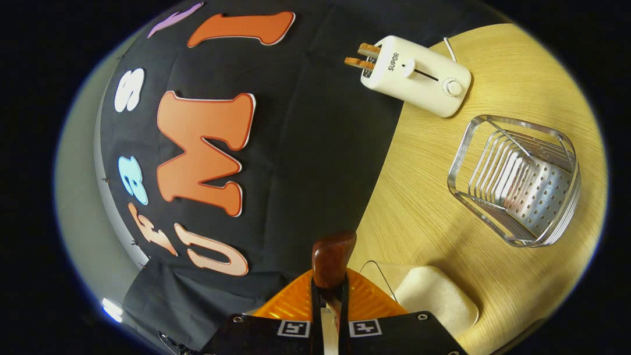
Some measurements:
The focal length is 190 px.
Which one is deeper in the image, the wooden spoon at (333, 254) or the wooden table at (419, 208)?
the wooden table

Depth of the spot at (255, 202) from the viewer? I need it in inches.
20.3 inches

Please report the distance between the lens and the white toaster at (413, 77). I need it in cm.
21.0 centimeters

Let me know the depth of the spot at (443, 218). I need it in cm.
22.9 centimeters

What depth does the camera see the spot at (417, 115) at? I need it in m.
0.369 meters

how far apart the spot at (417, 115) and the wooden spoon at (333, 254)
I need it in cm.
41.6 centimeters

